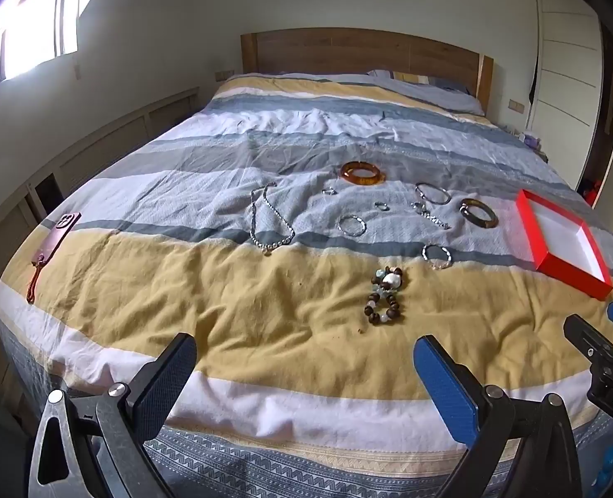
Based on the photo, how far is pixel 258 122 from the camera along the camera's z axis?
75.9 centimetres

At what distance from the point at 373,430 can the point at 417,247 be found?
8.80 inches

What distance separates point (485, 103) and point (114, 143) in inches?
97.72

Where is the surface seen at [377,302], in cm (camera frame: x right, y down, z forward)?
(7.0, 5.3, 24.2)

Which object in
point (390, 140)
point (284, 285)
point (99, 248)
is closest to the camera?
point (284, 285)

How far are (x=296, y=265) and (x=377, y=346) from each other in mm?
124

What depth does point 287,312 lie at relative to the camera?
0.236m

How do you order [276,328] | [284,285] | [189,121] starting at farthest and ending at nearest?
[189,121], [284,285], [276,328]

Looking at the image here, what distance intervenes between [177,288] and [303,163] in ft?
1.145

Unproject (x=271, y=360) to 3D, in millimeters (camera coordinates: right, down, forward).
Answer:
(-29, 93, 200)

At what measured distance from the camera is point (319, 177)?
1.427 ft

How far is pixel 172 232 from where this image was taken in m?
0.332

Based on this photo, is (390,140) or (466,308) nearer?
(466,308)

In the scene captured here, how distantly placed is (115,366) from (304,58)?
1949 mm

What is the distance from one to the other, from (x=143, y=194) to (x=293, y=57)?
165.2cm

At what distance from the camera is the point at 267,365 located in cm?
19.5

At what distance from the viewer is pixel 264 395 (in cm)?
17.7

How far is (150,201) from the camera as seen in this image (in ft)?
1.290

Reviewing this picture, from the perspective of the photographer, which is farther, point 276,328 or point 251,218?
point 251,218

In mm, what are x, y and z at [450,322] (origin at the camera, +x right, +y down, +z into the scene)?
(141, 70, 212)

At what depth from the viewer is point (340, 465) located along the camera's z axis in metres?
0.129

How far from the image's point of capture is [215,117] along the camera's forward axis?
2.919 feet

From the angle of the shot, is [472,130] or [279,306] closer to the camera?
[279,306]
